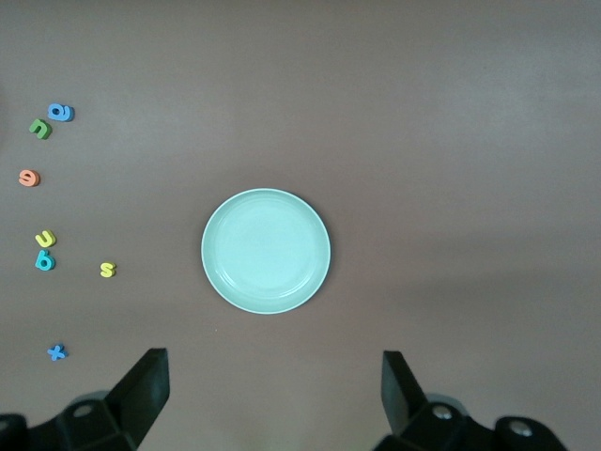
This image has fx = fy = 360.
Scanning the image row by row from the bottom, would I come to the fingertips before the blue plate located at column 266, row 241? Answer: Yes.
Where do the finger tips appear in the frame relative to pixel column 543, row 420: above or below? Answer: In the frame, the finger tips are above pixel column 543, row 420.
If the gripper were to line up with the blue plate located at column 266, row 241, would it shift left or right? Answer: Left for the blue plate located at column 266, row 241.
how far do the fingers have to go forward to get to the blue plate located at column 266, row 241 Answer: Looks like 41.4 cm.
